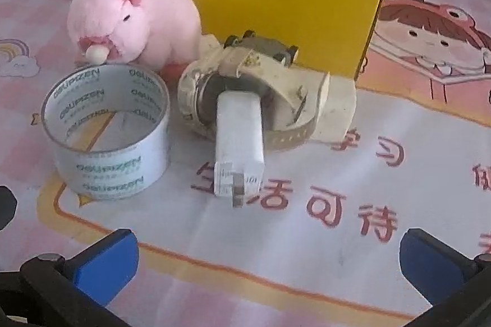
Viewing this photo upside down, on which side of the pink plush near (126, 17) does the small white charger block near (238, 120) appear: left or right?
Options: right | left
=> left
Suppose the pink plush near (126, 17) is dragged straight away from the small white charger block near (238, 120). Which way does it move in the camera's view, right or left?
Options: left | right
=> left
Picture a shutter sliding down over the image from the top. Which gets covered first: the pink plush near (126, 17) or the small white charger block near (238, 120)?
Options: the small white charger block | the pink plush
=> the pink plush
